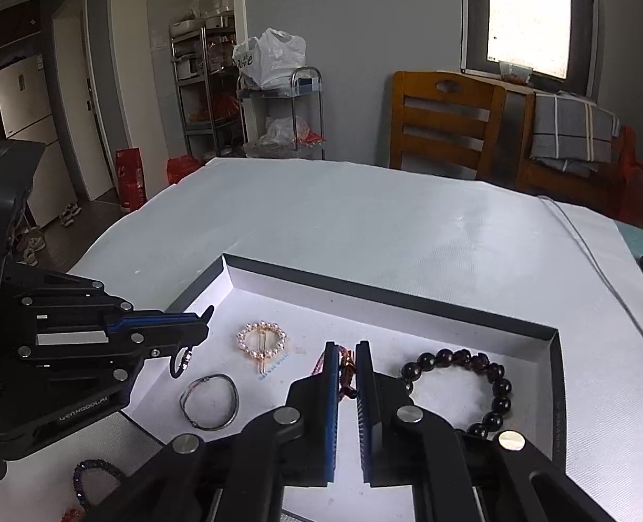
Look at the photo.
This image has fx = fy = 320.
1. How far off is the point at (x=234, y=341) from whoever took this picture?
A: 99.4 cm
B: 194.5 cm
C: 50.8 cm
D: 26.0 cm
D
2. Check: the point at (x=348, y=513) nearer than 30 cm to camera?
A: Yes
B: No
A
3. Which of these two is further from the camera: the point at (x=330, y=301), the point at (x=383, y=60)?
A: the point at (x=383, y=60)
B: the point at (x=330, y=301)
A
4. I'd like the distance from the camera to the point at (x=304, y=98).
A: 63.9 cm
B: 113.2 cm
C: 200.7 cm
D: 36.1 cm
B
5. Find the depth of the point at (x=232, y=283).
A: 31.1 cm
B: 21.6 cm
A
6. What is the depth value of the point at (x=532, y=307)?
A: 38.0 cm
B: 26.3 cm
B
